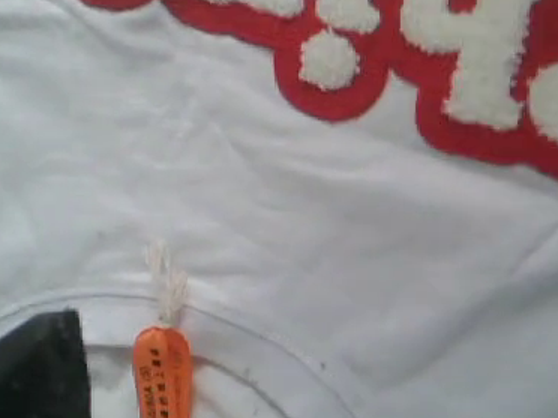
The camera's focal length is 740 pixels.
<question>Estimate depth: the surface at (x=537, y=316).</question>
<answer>About 0.236 metres.</answer>
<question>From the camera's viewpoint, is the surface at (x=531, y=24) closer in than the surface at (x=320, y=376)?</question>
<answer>Yes.</answer>
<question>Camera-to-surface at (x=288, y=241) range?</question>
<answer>About 0.256 metres.</answer>
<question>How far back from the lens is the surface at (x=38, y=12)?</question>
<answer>About 0.270 metres.</answer>
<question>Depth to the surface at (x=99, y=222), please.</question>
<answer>About 0.275 metres.</answer>
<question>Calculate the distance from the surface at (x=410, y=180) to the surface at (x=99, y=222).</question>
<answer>About 0.114 metres.</answer>
